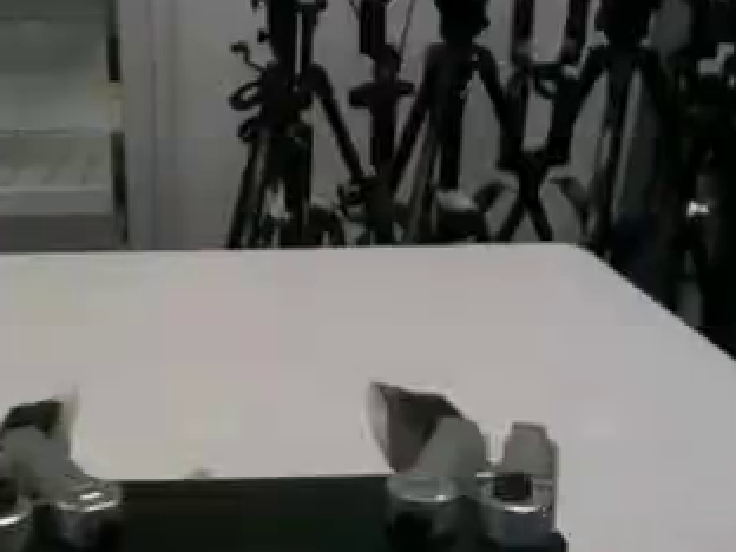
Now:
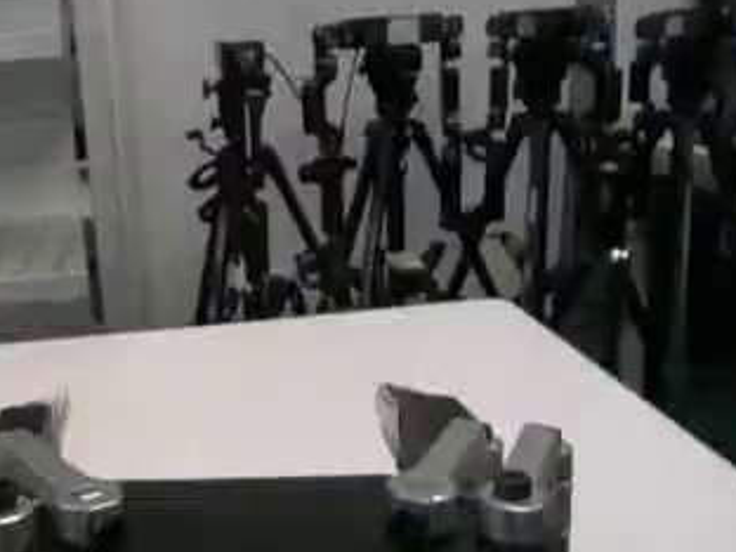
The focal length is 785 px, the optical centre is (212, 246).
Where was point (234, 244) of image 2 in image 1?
[273, 168]
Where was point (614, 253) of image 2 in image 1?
[691, 207]
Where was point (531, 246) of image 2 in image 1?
[598, 194]
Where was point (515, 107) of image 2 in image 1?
[594, 40]
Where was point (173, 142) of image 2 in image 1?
[216, 54]
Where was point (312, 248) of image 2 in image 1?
[357, 179]
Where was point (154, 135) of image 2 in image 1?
[195, 45]
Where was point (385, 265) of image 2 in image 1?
[434, 203]
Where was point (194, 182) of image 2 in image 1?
[235, 100]
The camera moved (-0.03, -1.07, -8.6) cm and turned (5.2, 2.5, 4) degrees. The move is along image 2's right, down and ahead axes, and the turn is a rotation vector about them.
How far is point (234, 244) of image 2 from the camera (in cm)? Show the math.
In image 1: (273, 168)
Lens distortion: small
Corrected for the turn = (273, 168) rotated by (-5.2, -2.5, -4) degrees = (235, 237)
Parallax in y = 237 − 244 = -7 px, too small to triangulate
Depth ≈ 129.1 cm
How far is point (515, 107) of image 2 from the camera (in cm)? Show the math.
In image 1: (594, 40)
Lens distortion: small
Corrected for the turn = (594, 40) rotated by (-5.2, -2.5, -4) degrees = (533, 94)
Parallax in x = 533 − 515 = 18 px
Pixels from centre = 533 − 212 = 321 px
Depth = (focal length × move right − pixels from centre × move ahead) ÷ parallax = (785 × (-0.03) − 321 × (-8.6)) ÷ 18 = (-23.55 − (-2760.6)) ÷ 18 = 2737.05 ÷ 18 = 152.1 cm
